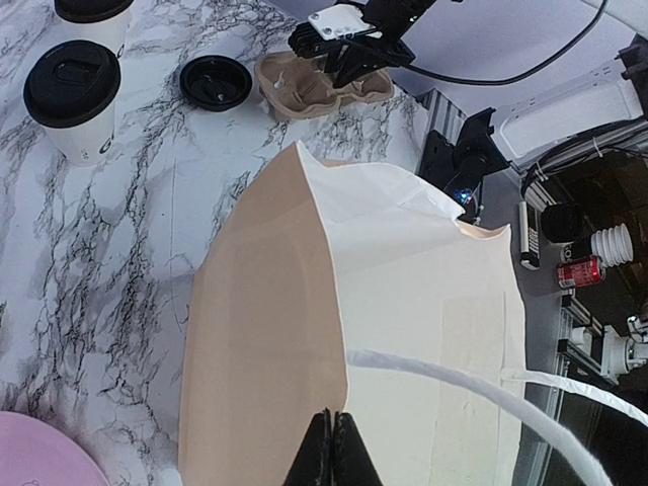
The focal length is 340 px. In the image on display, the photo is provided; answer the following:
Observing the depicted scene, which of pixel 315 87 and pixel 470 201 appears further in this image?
pixel 470 201

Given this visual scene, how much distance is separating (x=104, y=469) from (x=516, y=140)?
1.927 ft

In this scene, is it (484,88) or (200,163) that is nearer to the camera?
(200,163)

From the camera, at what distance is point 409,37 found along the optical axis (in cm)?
51.7

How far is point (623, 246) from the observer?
1.835 feet

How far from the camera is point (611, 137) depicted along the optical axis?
1.570ft

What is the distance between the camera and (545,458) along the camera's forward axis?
54.2 cm

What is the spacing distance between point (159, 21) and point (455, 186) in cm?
49.1

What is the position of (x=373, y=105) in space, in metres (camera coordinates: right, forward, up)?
(0.067, 0.501, 0.225)

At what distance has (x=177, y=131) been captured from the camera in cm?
35.1

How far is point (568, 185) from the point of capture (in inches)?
94.44

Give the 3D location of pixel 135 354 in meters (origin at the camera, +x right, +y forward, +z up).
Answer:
(-0.189, 0.283, -0.101)

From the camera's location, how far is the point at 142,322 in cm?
29.4

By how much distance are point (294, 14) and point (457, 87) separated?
0.33 metres

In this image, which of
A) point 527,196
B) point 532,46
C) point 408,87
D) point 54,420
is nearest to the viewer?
point 54,420

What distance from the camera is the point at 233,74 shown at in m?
0.38

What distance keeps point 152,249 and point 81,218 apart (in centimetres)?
8.5
